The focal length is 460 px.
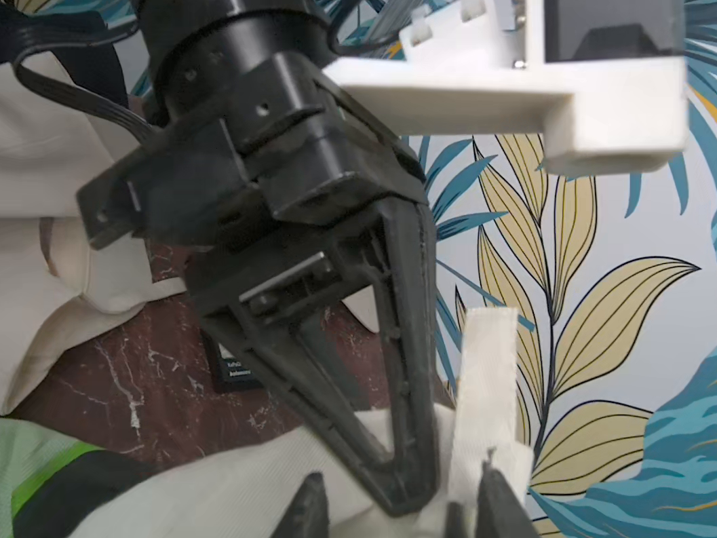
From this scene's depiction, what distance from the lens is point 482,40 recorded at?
4.63 inches

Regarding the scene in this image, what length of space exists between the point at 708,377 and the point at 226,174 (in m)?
0.568

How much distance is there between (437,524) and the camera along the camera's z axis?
12.1cm

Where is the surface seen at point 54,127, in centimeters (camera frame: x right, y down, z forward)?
(-19.2, -8.5, 30.5)

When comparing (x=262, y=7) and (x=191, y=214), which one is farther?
(x=262, y=7)

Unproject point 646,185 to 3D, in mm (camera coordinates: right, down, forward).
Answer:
(346, -93, 511)

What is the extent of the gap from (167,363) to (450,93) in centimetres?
38.8

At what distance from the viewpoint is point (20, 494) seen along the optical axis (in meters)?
0.298

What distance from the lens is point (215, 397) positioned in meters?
0.433

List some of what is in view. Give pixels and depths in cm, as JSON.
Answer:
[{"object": "strap", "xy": [488, 382], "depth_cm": 12.2}]

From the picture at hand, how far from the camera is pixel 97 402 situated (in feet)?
1.228

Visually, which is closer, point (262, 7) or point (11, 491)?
point (262, 7)

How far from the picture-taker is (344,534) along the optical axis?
0.133 meters

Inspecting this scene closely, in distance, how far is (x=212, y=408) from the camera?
425 mm

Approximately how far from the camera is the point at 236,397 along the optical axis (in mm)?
447

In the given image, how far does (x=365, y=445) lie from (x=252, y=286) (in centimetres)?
5.1

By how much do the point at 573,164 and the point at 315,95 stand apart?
65 mm
